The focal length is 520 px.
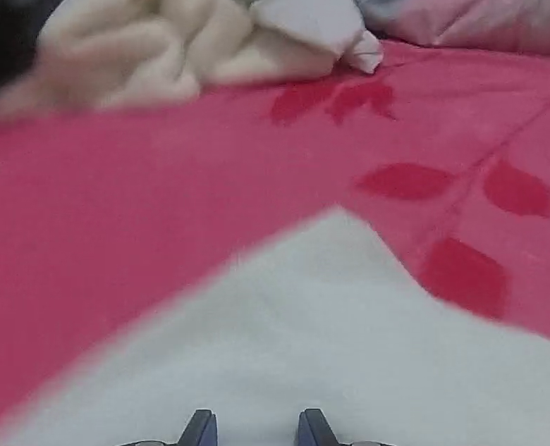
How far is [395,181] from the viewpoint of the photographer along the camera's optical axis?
30.0 cm

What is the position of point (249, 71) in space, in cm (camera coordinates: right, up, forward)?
(-2.0, 12.2, 41.2)

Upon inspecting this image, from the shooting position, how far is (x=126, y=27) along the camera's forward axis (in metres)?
0.380

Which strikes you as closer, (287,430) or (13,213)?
(287,430)

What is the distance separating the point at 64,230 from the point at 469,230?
21.8 centimetres

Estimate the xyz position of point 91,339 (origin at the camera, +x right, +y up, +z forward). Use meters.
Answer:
(-0.078, -0.048, 0.209)

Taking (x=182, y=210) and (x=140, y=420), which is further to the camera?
(x=182, y=210)

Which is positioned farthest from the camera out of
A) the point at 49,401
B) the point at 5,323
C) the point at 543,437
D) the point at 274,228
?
the point at 274,228

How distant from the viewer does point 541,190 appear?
289 mm

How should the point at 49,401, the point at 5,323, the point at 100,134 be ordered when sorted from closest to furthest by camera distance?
the point at 49,401, the point at 5,323, the point at 100,134

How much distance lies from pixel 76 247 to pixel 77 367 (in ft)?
0.271

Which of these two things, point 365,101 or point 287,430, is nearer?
point 287,430

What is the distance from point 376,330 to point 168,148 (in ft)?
0.678

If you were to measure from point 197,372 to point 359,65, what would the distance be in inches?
12.32

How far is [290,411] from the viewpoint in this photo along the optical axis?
164 millimetres

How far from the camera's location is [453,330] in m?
0.187

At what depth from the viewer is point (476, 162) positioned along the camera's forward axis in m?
0.312

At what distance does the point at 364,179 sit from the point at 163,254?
4.83 inches

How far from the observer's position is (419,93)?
1.259 feet

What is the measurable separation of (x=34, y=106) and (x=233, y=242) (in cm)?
26.9

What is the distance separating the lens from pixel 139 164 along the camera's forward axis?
328 mm

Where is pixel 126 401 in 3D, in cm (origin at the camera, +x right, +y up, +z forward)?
(-5.2, -6.1, 17.0)

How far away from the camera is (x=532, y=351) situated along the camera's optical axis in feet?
0.573
